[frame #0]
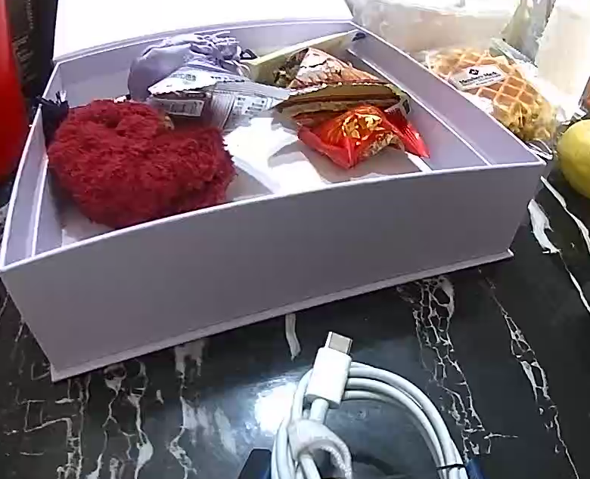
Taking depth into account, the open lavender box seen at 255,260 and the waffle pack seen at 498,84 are 232 mm apart.
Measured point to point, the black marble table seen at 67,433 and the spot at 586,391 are 210 mm apart.
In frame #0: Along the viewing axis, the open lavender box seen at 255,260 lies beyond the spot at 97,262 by 25 mm.
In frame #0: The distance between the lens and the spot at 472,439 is 147 mm.
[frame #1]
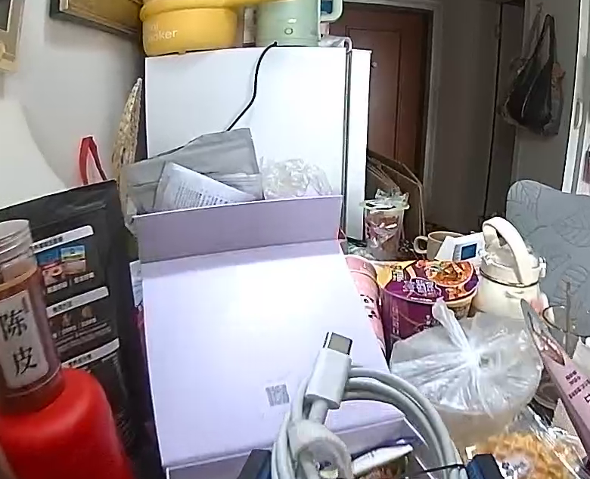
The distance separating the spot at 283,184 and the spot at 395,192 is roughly 232 mm.
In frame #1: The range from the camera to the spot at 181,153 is 627 mm.
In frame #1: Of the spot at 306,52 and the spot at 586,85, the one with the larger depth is the spot at 586,85.
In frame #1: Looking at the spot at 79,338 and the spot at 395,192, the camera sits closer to the spot at 79,338.
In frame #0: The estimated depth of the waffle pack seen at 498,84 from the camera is 293 mm.
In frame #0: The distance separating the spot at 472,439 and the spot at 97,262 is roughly 144 mm.
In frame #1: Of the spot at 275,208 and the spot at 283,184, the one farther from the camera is the spot at 283,184.
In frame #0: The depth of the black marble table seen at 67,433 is 146 mm.
